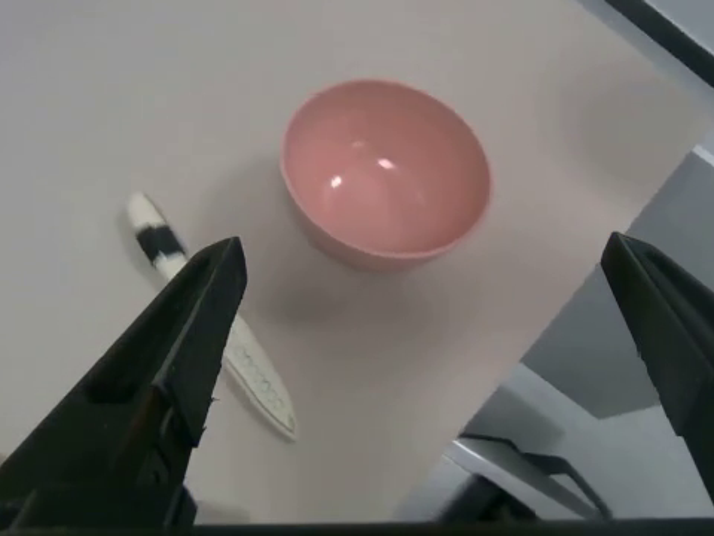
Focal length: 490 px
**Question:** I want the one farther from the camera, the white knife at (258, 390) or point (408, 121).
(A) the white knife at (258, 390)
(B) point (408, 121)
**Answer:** (B) point (408, 121)

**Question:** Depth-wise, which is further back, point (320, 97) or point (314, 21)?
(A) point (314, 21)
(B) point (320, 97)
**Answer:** (A) point (314, 21)

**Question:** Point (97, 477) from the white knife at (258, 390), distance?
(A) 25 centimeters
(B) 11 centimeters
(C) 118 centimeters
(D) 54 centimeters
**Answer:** (A) 25 centimeters

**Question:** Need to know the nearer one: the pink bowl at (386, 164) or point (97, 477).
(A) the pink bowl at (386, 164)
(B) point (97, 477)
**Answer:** (B) point (97, 477)

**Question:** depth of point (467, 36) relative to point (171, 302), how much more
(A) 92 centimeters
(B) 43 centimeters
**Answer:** (B) 43 centimeters

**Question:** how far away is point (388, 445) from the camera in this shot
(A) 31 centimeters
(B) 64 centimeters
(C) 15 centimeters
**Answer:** (A) 31 centimeters

